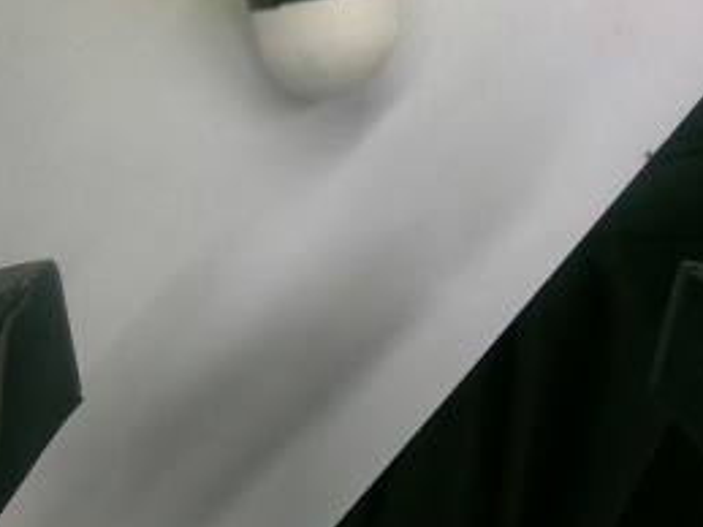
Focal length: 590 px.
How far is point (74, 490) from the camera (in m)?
0.127
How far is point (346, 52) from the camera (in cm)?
10.1
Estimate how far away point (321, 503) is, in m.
0.144
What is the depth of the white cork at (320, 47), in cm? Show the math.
Real size ≈ 2.4 cm
Edge pixels: (261, 57), (395, 35)
Size in the image = sqrt((395 - 261)^2 + (57 - 35)^2) = 136 px
Depth = focal length * real size / size in the image = 590 * 2.4 / 136 = 10.4 cm
